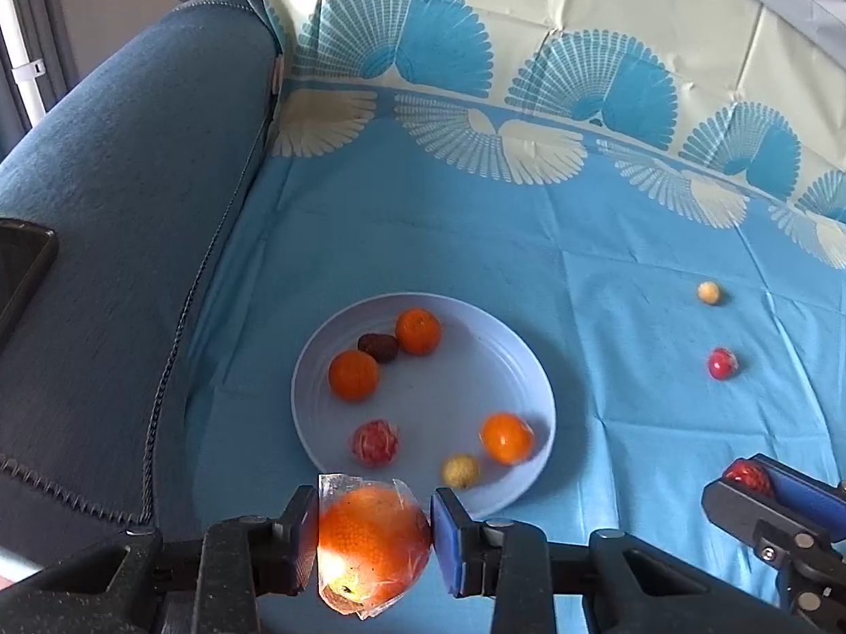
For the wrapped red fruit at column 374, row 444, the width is 3.4 cm.
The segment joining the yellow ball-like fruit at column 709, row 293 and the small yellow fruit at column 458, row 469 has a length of 39.0 cm.
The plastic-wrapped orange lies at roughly 13.6 cm from the camera.
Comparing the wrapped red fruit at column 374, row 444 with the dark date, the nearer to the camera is the wrapped red fruit.
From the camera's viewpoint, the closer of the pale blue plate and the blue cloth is the pale blue plate.
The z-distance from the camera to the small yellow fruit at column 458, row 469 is 34.3 cm.
